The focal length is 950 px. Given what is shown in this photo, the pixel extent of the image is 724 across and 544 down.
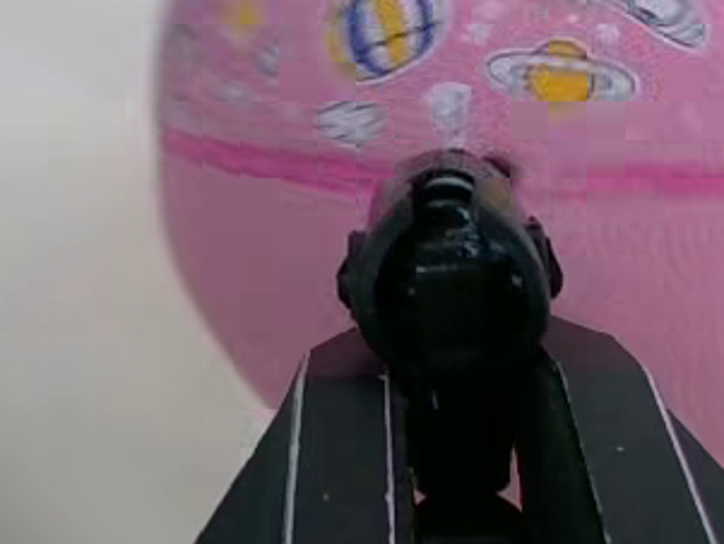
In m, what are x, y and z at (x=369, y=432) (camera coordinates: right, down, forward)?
(0.001, 0.013, 0.074)

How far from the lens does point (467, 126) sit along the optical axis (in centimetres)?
14.7

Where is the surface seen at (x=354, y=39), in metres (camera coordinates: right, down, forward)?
(-0.001, -0.038, 0.153)

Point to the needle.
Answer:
(450, 253)

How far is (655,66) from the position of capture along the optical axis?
0.483ft

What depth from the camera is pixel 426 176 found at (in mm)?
88

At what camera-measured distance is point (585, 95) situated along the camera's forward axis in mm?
147

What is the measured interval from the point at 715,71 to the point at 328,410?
0.334ft

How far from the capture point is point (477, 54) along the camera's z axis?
0.484ft

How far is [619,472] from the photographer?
0.218 ft

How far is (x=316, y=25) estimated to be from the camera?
0.512 feet

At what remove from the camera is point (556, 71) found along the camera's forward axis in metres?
0.15
